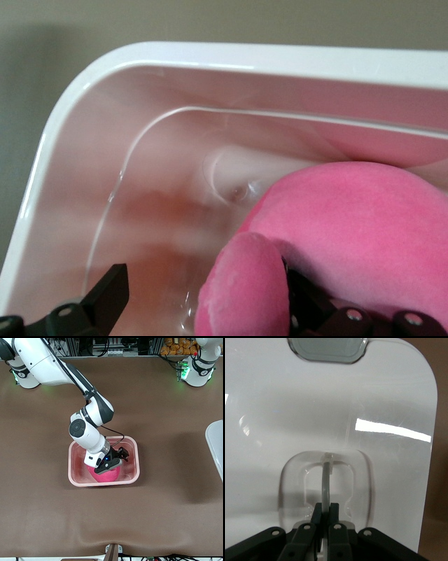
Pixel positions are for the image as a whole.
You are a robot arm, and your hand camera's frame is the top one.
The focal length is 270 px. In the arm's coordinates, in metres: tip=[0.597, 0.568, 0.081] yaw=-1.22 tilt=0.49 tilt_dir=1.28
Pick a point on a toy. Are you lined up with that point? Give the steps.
Toy: pixel (364, 224)
Spot straight below the gripper: (246, 252)
Offset right in the picture ≈ 0.087 m
Offset up in the picture ≈ 0.027 m
Picture right, in the arm's axes = (cos(yaw), sin(yaw)) = (cos(-1.22), sin(-1.22)) = (0.344, -0.939)
Picture up, in the arm's axes = (-sin(yaw), cos(yaw)) = (0.939, 0.344)
Move = offset right * picture right + offset up * picture up = 0.087 * (0.344, -0.939) + 0.027 * (0.939, 0.344) = (0.055, -0.072) m
Target = tip + move = (0.597, 0.568) + (0.055, -0.072) = (0.652, 0.496) m
Length of the move = sqrt(0.055^2 + (-0.072)^2) = 0.091 m
Lined up (within 0.02 m)? 0.091 >= 0.02, so no
